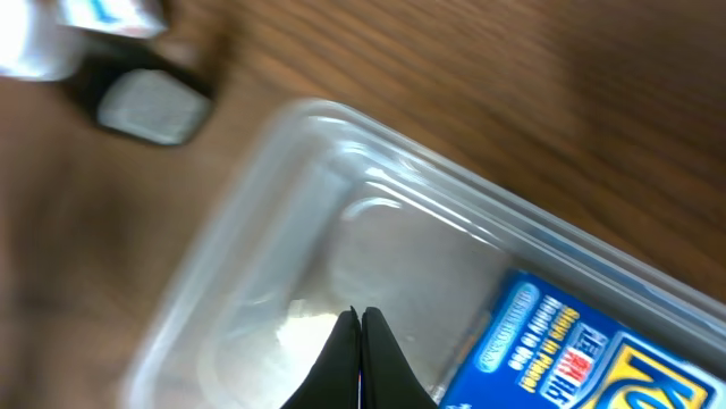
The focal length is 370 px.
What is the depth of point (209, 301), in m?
0.227
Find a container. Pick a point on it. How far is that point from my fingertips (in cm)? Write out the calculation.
Where the fingertips would meet: pixel (358, 338), depth: about 9.5 cm
Container: pixel (359, 225), depth: about 21.5 cm
Ahead = object depth - fingertip depth = 21.5 - 9.5 = 12.0 cm
Right of the fingertips: about 0.0 cm
Down from the fingertips: about -2.2 cm
Straight-line distance = sqrt(ahead^2 + right^2 + down^2) = sqrt(12.0^2 + 0.0^2 + (-2.2)^2) = 12.2 cm
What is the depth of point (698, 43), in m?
0.194
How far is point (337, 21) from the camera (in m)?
0.230
